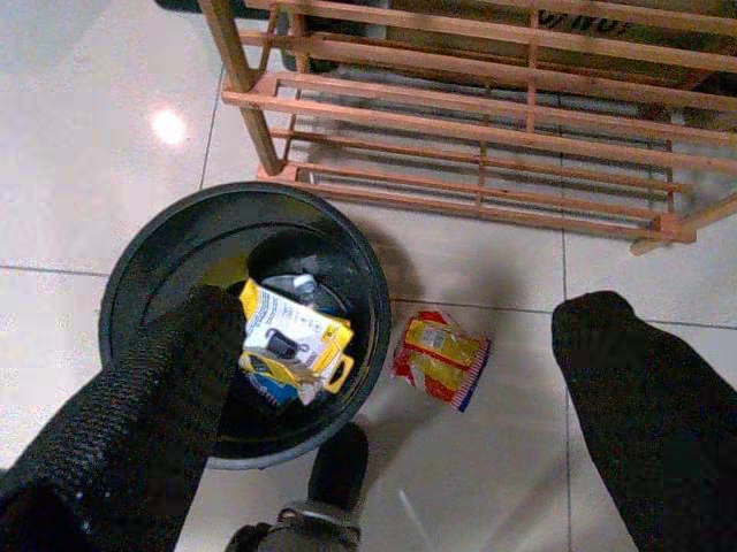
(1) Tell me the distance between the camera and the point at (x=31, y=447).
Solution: 6.2 centimeters
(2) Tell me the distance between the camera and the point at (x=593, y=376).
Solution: 8.6 centimeters
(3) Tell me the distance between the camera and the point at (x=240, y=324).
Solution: 10.1 centimeters
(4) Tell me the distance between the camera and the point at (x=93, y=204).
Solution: 72.3 centimeters
